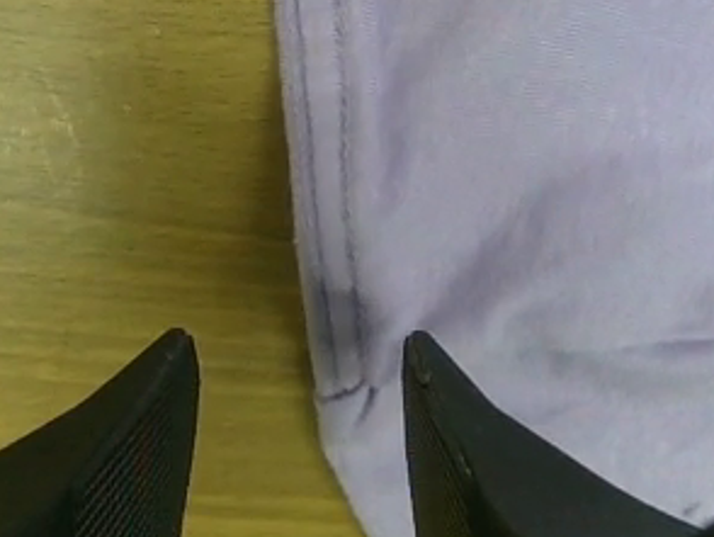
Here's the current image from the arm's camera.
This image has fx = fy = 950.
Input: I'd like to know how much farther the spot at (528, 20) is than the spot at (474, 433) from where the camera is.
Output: 4.9 centimetres
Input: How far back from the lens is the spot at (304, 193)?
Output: 15.7 centimetres
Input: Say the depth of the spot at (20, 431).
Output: 17.2 centimetres
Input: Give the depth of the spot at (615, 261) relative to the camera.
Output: 17.0 centimetres
